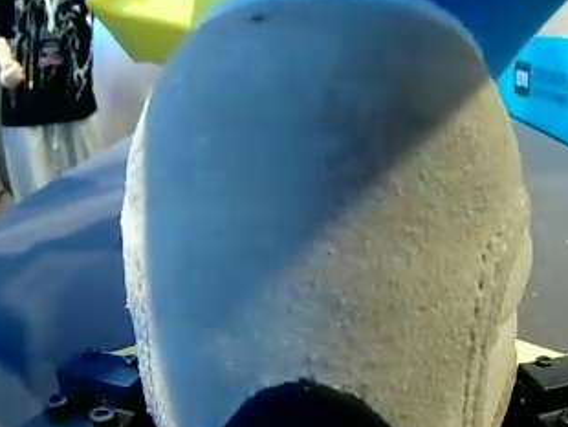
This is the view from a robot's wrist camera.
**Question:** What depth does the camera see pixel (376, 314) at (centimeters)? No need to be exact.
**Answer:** 5 centimeters

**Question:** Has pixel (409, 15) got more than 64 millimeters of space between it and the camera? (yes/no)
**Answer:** no

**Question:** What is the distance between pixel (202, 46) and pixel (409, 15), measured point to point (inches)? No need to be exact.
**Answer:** 1 inch

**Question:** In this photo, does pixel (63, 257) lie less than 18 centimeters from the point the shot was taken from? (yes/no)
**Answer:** no

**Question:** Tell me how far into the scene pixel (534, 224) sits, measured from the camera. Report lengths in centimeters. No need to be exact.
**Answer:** 22 centimeters

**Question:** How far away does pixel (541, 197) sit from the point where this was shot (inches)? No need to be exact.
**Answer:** 10 inches

